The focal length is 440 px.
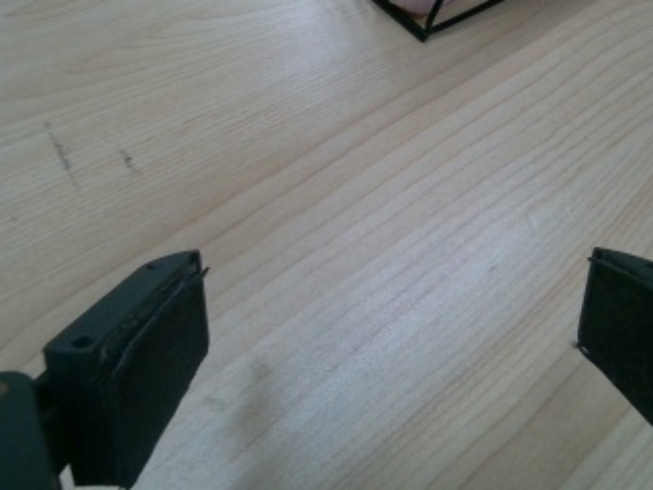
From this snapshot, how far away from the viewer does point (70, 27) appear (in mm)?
216

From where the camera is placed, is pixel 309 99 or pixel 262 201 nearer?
pixel 262 201

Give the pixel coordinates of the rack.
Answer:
(433, 17)

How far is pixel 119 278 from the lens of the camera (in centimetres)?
15.3

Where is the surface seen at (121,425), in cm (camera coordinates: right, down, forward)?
(-3.1, 2.7, 6.7)

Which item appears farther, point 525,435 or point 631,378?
point 525,435

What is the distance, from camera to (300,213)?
0.165m

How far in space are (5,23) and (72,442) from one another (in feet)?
0.770

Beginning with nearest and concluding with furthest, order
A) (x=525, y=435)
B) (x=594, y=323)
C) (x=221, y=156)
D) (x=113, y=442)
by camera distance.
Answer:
1. (x=113, y=442)
2. (x=594, y=323)
3. (x=525, y=435)
4. (x=221, y=156)

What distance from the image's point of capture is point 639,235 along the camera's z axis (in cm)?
15.9

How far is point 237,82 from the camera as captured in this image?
198 mm

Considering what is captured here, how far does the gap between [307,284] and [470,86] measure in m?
0.120

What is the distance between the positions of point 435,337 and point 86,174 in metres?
0.144

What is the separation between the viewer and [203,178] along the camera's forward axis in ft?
0.566

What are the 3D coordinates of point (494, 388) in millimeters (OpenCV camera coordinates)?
(52, 44, 134)

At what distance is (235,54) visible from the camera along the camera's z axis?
0.207 metres

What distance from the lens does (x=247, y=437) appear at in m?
0.129

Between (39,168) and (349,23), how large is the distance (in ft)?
0.501
